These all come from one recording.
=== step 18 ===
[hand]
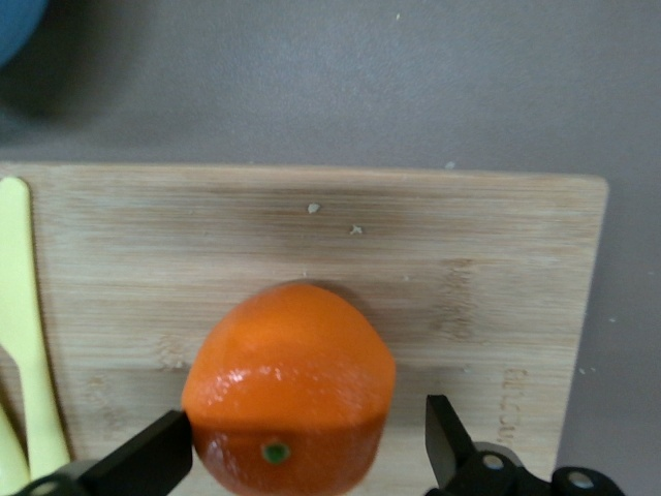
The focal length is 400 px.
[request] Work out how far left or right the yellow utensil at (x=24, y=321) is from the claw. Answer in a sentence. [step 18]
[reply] To line the gripper up with the yellow utensil at (x=24, y=321), it needs to move 12.2 centimeters to the left.
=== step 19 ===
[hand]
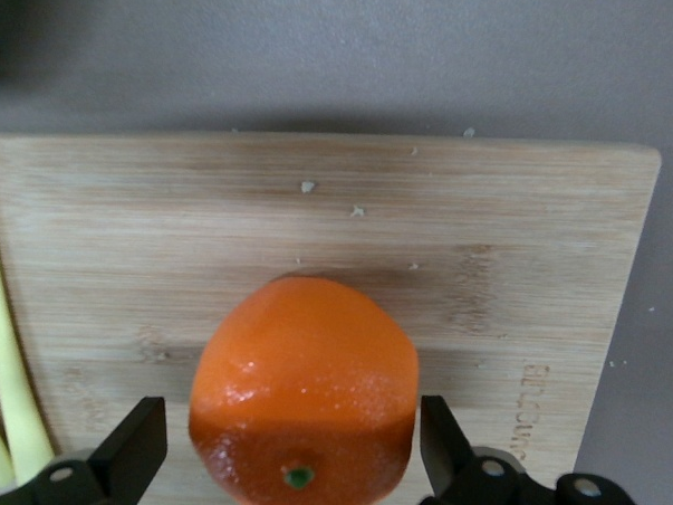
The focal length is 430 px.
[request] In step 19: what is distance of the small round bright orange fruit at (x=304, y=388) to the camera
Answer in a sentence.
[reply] In camera coordinates, the small round bright orange fruit at (x=304, y=388) has a depth of 11.7 centimeters.
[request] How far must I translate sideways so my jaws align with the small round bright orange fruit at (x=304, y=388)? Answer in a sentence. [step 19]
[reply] The side offset from the fingertips to the small round bright orange fruit at (x=304, y=388) works out to 0.6 centimeters to the right.
